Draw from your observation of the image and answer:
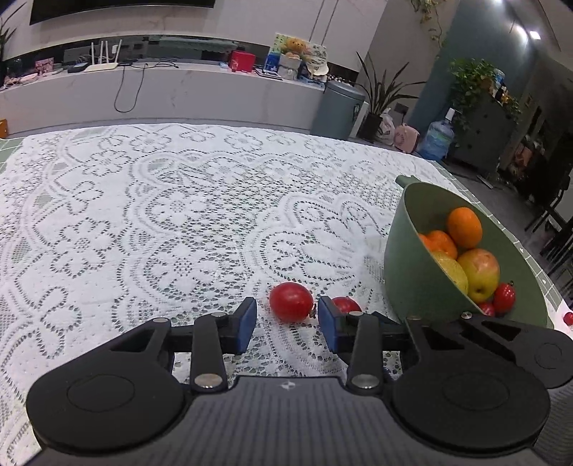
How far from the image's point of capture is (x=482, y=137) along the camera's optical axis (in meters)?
2.295

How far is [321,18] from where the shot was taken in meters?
1.370

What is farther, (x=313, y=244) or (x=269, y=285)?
(x=313, y=244)

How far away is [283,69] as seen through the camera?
4.961 ft

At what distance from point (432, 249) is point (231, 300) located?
213 millimetres

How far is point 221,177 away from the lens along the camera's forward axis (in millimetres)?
301

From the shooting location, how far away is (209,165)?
31.6cm

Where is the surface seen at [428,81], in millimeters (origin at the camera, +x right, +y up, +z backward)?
(1324, 1495, -1946)

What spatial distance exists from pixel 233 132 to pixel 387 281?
1.077 feet

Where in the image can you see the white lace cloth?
[161,215]

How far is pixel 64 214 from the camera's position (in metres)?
0.191

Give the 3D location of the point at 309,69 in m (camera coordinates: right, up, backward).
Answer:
(0.148, 1.165, -1.568)

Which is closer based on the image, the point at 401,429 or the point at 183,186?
the point at 401,429

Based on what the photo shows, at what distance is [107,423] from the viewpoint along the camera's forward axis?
0.122 feet

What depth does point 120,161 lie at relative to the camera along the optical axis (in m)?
0.274

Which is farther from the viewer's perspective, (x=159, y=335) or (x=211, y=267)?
(x=211, y=267)

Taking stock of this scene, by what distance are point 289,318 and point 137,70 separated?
5.071ft

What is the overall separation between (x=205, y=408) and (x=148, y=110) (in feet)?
5.360

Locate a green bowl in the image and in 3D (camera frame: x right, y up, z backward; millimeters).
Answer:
(408, 272), at (88, -24, -181)
